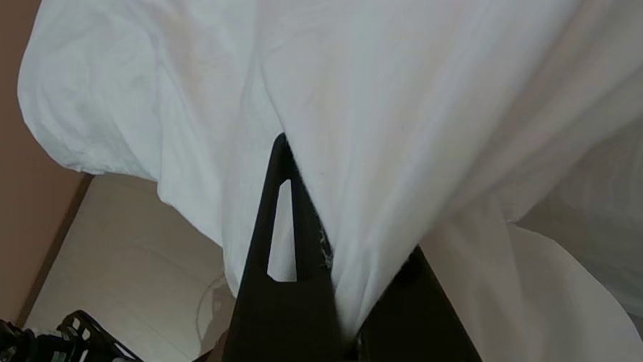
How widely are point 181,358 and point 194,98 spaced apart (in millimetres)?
1034

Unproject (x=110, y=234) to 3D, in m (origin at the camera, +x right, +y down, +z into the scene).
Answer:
(-0.839, 0.213, 1.800)

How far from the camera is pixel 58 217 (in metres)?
2.002

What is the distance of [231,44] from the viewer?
579 millimetres

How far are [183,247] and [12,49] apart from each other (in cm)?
113.8

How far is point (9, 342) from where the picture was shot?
73.2 centimetres

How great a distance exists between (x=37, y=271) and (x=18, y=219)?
0.252m

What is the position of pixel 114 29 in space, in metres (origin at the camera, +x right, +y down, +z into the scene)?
(-0.378, -0.276, 0.811)

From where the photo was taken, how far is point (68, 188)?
6.626ft

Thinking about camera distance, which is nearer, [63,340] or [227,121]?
[227,121]

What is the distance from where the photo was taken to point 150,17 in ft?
2.346

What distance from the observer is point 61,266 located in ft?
6.495

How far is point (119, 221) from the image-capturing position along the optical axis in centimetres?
179.2

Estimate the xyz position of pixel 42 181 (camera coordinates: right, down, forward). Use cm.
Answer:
(-121.1, 0.0, 193.4)

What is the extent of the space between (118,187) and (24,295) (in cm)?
64.1

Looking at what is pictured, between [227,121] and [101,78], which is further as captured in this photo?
[101,78]

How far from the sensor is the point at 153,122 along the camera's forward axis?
691 millimetres

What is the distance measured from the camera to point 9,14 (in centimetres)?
175.7

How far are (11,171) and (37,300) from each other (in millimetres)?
591

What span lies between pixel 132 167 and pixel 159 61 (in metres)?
0.208
